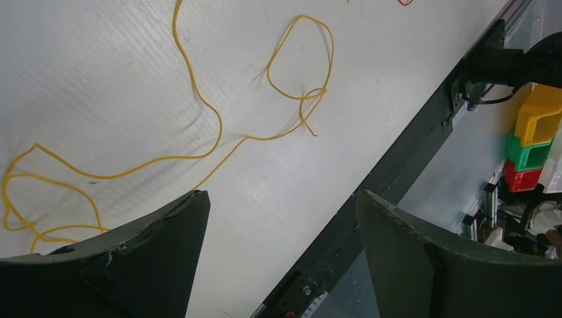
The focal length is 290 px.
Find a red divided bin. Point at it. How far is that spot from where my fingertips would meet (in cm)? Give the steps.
Where the fingertips would meet: at (282, 197), depth: about 14.9 cm
Red divided bin: at (521, 180), depth: about 94.6 cm
Ahead = object depth - fingertip depth = 94.6 - 14.9 = 79.7 cm
Right of the fingertips: about 79.1 cm
Down from the fingertips: about 4.5 cm
Total distance = sqrt(ahead^2 + right^2 + down^2) = sqrt(79.7^2 + 79.1^2 + 4.5^2) = 112.4 cm
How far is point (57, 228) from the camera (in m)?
0.215
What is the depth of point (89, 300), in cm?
6.0
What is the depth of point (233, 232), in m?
0.321
